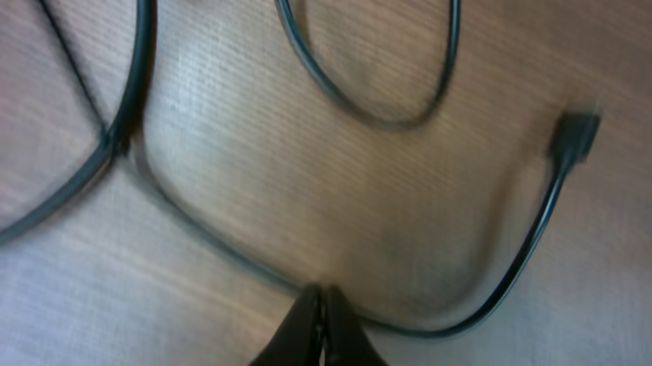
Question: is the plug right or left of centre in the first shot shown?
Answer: Right

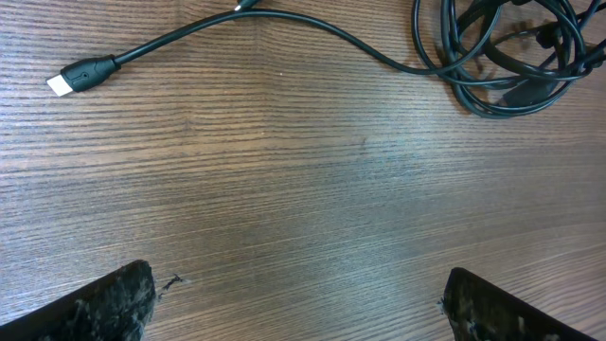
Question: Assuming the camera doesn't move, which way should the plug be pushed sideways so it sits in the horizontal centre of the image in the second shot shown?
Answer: Right

